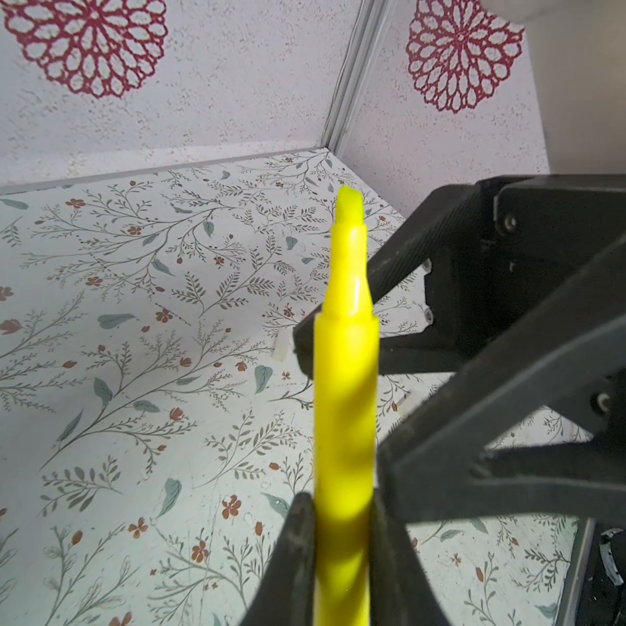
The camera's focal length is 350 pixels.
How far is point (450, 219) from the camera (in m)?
0.119
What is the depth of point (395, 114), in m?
0.717
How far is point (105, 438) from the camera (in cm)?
29.7
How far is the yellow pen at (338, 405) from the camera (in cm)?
8.3
